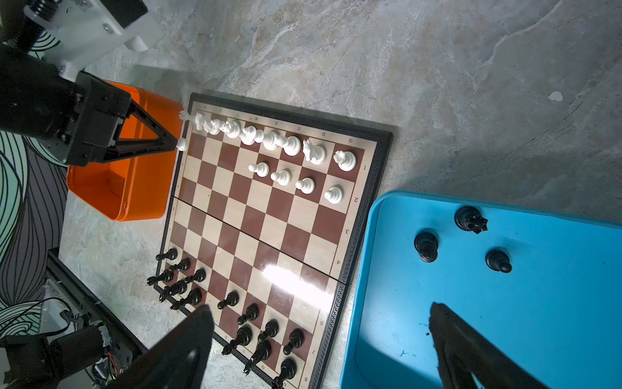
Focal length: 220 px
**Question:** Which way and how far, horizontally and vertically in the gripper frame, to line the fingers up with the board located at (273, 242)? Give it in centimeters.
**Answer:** You'd move 5.0 centimeters left and 7.5 centimeters down.

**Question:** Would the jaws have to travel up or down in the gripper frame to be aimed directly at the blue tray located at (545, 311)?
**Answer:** You'd move down.

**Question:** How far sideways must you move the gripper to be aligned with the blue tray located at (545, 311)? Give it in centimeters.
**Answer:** About 17.4 centimeters right, I think.

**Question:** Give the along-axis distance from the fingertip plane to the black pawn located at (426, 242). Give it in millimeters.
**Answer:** That'd be 78 millimeters.

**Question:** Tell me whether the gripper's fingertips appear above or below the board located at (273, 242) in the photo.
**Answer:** The gripper's fingertips appear below the board located at (273, 242) in the photo.

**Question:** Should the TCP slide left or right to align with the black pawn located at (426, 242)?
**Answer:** The black pawn located at (426, 242)? right.

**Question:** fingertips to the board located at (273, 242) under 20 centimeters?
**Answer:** yep

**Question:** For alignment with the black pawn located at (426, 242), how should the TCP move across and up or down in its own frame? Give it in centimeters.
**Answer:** It's 8.8 centimeters right and 2.6 centimeters down.

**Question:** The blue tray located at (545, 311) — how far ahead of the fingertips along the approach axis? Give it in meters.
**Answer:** Close to 0.047 meters.

